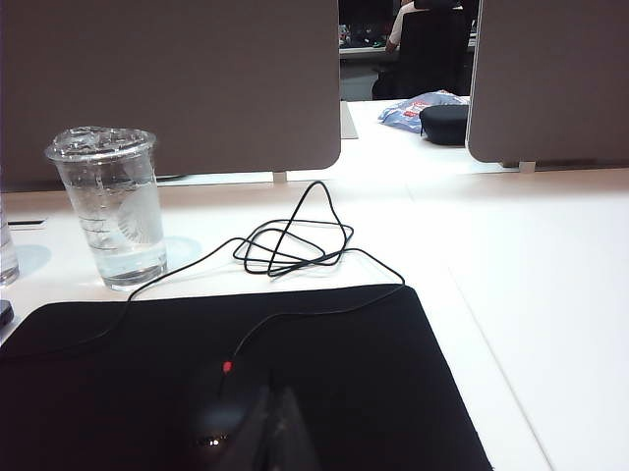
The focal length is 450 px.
depth offset pixel <168, 232> relative to the tall cup @ <110, 205> (millimetres): 168
camera proximity pixel <549, 340> vs pixel <309, 118>: pixel <549, 340>
sensor-to-pixel <227, 40> distance (millimetres): 636
pixel <445, 300> depth (from camera) (millimetres): 420
pixel <77, 222> z distance from camera (millimetres): 625
